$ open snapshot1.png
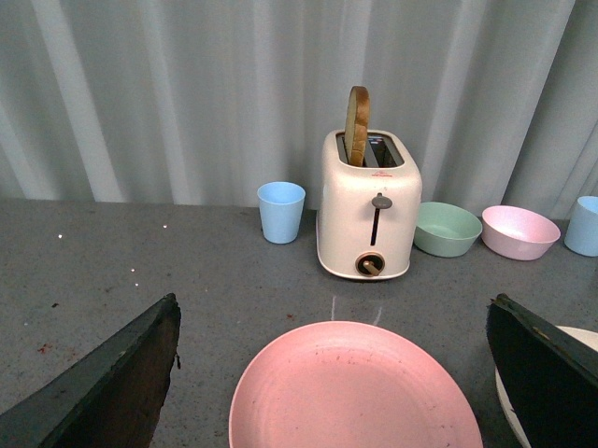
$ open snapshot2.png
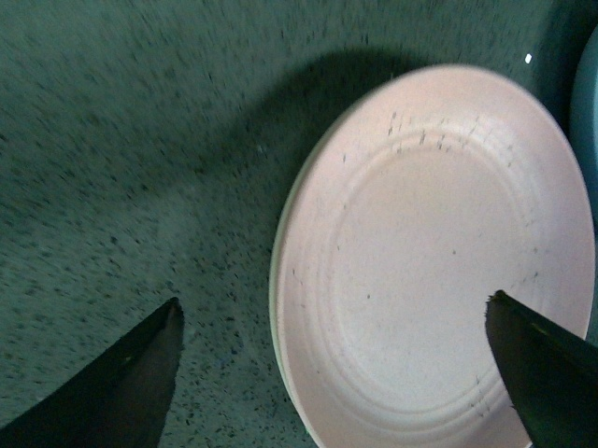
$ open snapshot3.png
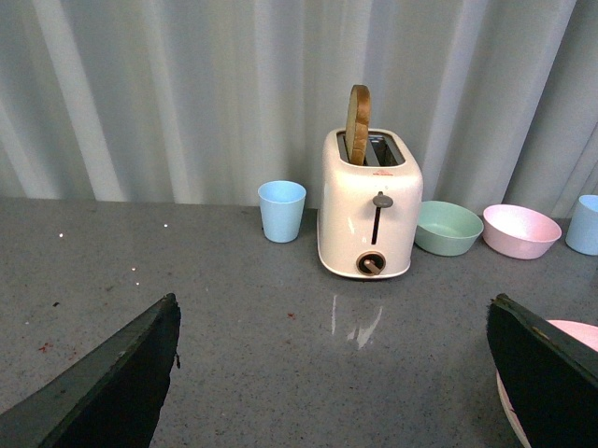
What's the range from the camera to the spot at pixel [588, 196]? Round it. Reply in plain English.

That's 67 centimeters.

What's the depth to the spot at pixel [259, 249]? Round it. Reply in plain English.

About 61 centimeters from the camera.

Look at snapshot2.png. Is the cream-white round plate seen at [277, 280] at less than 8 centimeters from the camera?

no

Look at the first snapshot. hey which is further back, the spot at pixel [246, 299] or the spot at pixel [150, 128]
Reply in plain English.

The spot at pixel [150, 128] is further away.

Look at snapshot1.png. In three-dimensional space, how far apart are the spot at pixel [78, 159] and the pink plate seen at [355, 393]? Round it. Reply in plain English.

That's roughly 66 centimeters.

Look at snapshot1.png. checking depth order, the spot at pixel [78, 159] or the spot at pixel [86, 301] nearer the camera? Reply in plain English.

The spot at pixel [86, 301] is closer to the camera.

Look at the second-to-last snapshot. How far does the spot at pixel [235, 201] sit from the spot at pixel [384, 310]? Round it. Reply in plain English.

It comes to 10 centimeters.

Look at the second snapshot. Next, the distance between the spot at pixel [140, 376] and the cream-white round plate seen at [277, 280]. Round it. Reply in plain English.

approx 8 centimeters

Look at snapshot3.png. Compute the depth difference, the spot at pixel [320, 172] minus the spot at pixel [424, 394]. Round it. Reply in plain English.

It's 31 centimeters deeper.

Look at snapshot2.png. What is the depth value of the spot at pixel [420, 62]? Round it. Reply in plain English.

I'd say 22 centimeters.

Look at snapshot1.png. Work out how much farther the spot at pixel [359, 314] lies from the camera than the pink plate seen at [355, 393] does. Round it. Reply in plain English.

by 10 centimeters

